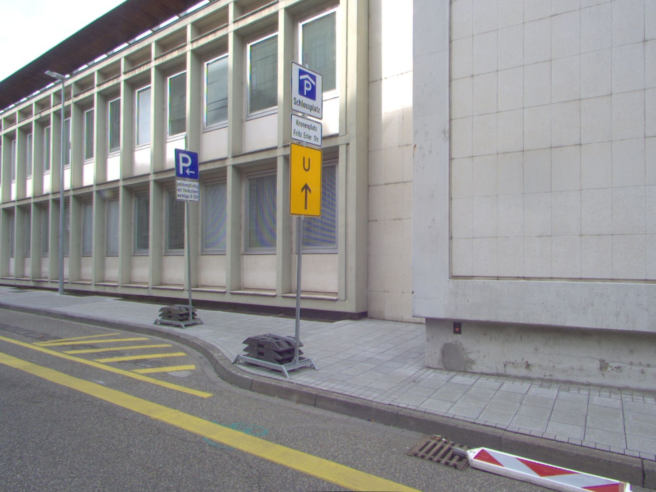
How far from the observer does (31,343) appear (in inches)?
307

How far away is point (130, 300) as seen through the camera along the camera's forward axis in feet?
45.8

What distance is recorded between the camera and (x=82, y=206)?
17.7 meters

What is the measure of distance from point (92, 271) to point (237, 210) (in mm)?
8885

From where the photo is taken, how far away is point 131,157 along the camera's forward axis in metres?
15.4

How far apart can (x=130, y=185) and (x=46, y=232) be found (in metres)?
7.81

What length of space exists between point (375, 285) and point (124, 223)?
1041 cm

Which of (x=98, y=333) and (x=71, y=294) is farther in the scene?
(x=71, y=294)

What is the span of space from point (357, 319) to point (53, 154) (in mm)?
16856

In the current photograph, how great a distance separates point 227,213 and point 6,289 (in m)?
13.2

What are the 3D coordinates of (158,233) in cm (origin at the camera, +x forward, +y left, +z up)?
(1407, 572, 41)

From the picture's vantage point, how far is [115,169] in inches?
638

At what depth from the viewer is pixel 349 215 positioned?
924cm

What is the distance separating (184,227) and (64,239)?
6.27 m

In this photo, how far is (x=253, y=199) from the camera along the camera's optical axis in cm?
1196

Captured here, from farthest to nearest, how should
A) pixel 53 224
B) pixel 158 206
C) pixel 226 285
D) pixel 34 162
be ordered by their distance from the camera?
pixel 34 162, pixel 53 224, pixel 158 206, pixel 226 285

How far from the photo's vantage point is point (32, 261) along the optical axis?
20705 millimetres

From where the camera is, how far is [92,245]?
17.3m

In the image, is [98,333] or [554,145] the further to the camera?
[98,333]

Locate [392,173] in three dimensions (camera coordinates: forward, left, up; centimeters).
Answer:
(919, -148, 161)

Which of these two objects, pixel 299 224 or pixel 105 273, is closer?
pixel 299 224

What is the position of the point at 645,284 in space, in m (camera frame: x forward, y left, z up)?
(4.12, -3.43, -0.39)

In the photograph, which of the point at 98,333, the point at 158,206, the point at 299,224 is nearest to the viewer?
the point at 98,333
